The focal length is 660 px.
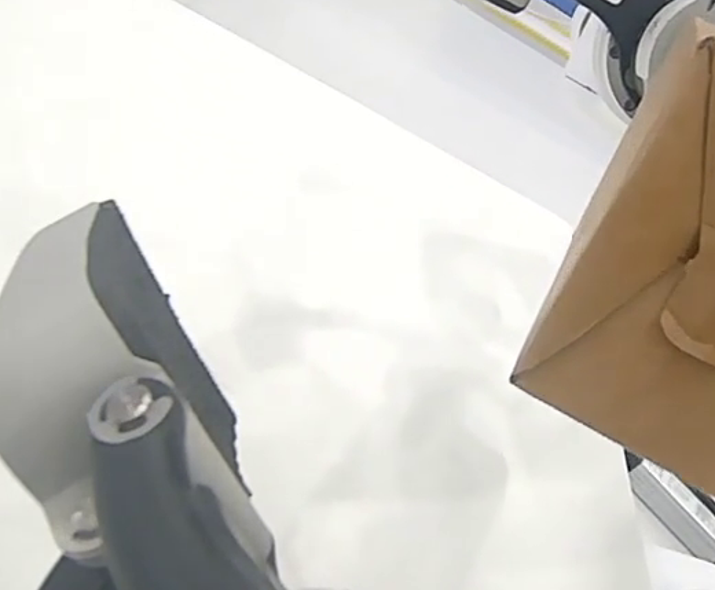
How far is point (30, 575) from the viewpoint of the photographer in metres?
0.292

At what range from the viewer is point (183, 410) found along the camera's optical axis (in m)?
0.090

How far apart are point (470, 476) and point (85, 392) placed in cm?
35.1

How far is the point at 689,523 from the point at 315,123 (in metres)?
1.125

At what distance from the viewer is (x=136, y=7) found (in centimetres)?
56.0

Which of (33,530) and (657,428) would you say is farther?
(33,530)

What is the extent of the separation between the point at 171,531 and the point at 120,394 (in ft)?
0.069

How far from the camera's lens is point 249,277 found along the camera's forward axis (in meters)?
0.436

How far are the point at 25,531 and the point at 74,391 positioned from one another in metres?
0.243

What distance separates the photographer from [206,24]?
1.943 feet

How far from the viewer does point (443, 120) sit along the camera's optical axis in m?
1.954

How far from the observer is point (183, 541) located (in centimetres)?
7.6

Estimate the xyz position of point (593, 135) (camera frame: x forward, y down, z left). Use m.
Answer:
(2.394, -0.610, -0.896)

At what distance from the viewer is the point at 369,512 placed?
1.211ft

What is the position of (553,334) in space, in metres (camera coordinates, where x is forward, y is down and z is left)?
(0.131, 0.008, -0.039)

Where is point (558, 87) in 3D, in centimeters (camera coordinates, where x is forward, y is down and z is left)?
(257.0, -85.5, -81.5)

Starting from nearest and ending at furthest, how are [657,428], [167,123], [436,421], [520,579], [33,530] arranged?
[657,428], [33,530], [520,579], [436,421], [167,123]

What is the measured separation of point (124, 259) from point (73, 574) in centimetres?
4.2

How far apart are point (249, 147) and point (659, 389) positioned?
0.431 meters

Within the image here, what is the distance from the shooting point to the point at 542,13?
2.810m

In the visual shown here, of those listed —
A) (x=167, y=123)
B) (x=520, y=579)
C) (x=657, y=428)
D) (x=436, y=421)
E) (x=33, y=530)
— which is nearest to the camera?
(x=657, y=428)

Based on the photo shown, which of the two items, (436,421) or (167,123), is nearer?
(436,421)
